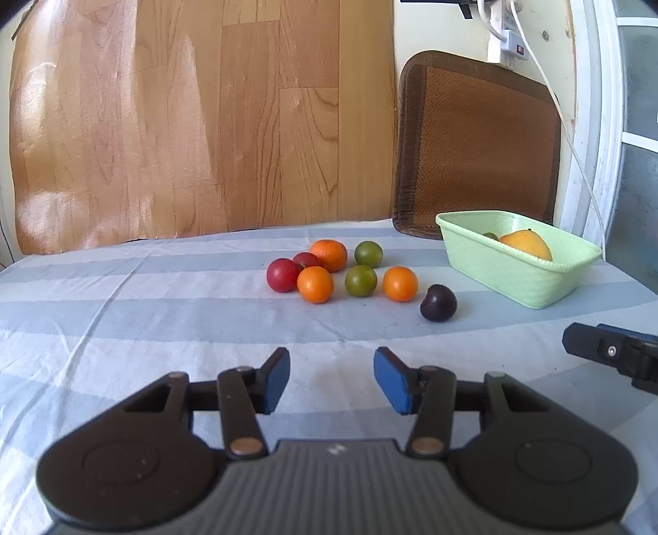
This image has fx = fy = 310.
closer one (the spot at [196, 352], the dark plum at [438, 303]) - the spot at [196, 352]
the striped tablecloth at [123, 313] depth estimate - 23 cm
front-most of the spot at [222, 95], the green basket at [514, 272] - the green basket at [514, 272]
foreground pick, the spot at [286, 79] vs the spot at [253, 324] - the spot at [253, 324]
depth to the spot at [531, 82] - 39 cm
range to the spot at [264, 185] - 45 cm
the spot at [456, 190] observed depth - 49 cm
